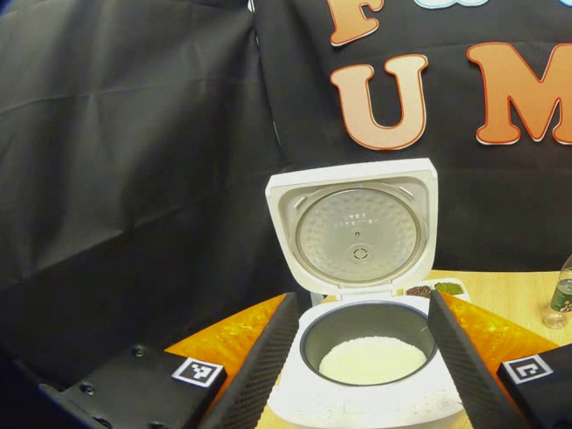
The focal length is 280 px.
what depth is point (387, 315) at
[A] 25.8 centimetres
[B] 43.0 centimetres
B
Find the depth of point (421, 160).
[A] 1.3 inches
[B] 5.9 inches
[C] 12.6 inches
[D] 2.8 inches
C
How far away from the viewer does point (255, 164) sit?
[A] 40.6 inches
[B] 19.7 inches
A
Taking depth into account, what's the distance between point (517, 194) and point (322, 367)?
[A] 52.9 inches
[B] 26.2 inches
B
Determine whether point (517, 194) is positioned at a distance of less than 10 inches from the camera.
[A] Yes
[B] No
B
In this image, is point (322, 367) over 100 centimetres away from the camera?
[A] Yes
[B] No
B
